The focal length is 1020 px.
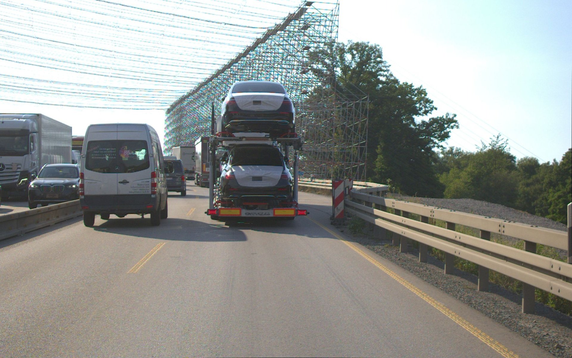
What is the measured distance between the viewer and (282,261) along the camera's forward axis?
16.7 metres

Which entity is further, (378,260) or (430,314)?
(378,260)

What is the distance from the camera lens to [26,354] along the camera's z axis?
327 inches

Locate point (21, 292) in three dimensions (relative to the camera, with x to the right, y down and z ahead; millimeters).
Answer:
(-3206, 1421, 12461)

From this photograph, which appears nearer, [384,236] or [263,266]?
[263,266]

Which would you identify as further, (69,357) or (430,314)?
(430,314)

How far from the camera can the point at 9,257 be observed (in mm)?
17386

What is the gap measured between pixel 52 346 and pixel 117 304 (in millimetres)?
2625

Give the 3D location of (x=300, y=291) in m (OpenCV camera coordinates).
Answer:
(0.21, 1.43, 12.72)

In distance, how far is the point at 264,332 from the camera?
9.56 m

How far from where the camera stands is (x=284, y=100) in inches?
996

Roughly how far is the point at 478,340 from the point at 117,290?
5242 mm

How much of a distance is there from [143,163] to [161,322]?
1513 cm

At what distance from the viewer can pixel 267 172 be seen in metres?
25.3

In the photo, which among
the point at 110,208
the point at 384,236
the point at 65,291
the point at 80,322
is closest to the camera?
the point at 80,322

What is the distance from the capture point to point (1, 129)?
45116mm

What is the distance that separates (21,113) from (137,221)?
2090 cm

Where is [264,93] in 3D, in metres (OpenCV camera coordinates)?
(-0.50, -2.02, 25.34)

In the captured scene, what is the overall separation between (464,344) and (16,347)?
3883 mm

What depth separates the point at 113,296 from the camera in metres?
12.1

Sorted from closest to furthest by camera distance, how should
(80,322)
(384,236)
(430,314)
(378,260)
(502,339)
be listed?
(502,339), (80,322), (430,314), (378,260), (384,236)

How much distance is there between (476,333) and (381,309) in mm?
1743

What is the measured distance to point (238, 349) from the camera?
28.4 feet
